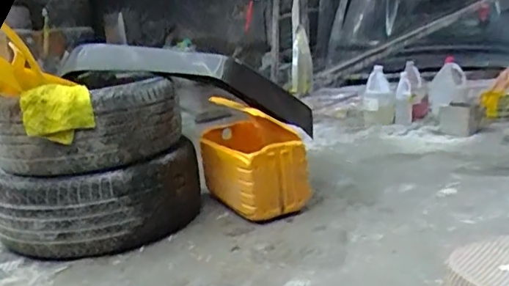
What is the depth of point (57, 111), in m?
1.52
